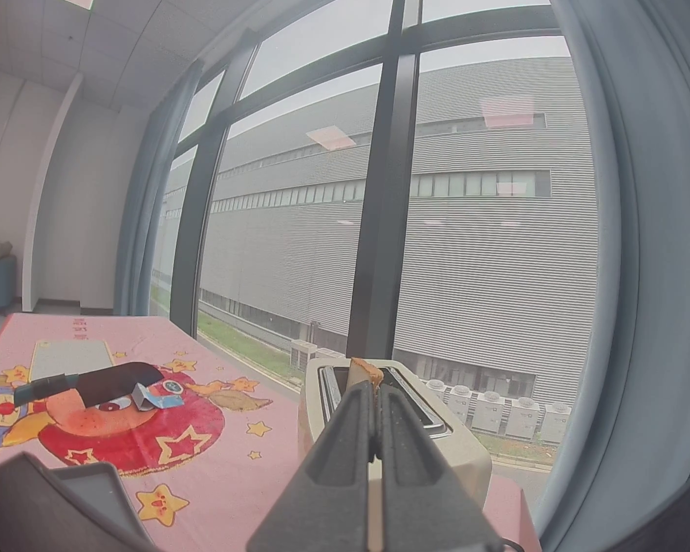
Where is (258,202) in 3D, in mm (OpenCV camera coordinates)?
(-448, -368, 1253)

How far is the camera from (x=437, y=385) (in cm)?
65.9

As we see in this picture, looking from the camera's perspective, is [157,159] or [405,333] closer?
[405,333]

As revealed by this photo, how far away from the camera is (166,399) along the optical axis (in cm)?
39.8

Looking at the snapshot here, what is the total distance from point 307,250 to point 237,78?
5.502 ft

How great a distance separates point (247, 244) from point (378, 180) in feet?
2.767

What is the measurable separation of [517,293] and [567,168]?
357mm

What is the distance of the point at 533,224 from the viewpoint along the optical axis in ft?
1.722

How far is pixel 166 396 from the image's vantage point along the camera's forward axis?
40.7 centimetres

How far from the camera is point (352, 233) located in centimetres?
89.3

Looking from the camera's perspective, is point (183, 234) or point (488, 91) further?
point (183, 234)

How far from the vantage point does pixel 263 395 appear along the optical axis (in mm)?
497

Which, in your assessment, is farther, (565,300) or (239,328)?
(239,328)

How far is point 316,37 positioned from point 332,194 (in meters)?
1.109

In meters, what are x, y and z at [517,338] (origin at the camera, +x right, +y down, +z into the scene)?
(0.425, 0.165, 0.541)

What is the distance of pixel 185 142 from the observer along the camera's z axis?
75.40 inches

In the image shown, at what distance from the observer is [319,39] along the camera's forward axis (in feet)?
3.675

